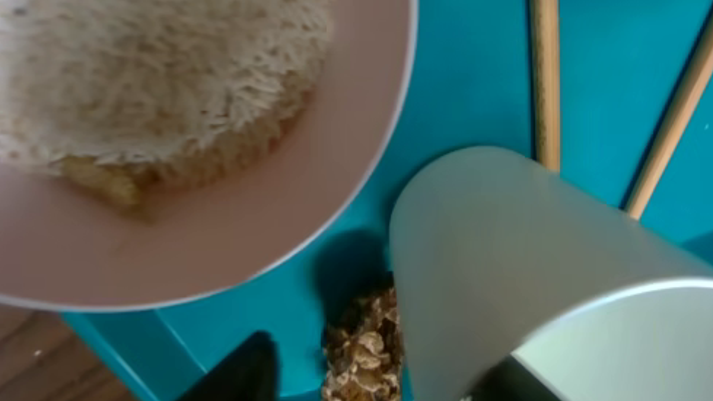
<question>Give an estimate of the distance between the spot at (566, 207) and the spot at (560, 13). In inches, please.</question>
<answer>Approximately 2.6 in.</answer>
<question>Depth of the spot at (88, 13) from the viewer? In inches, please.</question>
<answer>It's 4.1 in away.</answer>
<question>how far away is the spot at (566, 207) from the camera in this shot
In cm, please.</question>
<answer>The depth is 10.8 cm.</answer>
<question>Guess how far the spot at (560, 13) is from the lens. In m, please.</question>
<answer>Its depth is about 0.137 m.</answer>
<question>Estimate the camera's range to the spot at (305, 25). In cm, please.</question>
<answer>The camera is 11.5 cm from the spot at (305, 25).</answer>
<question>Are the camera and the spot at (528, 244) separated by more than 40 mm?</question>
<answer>Yes</answer>
